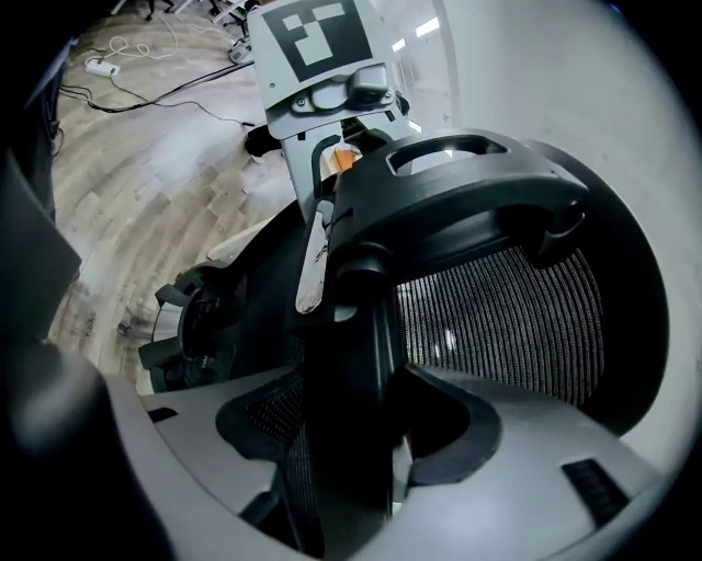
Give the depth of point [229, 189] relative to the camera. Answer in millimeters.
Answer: 1250 mm
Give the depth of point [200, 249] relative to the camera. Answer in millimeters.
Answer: 951 mm
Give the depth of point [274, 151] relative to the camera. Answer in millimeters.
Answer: 1839 mm
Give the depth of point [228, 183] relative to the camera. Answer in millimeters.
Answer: 1235 mm
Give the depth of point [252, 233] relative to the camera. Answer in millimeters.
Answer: 838 mm
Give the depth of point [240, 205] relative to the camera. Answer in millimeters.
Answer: 1365 mm
